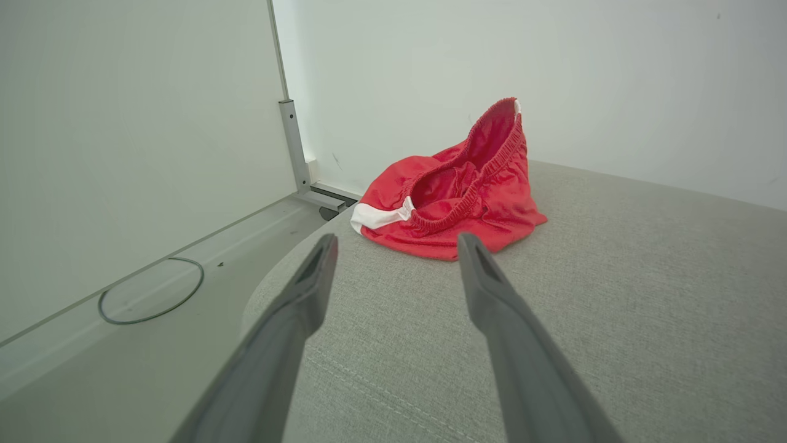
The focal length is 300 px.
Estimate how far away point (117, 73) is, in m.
0.556
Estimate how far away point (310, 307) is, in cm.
8.1
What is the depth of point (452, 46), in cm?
65.7
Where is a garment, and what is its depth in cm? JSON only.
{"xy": [452, 192], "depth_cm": 34.1}
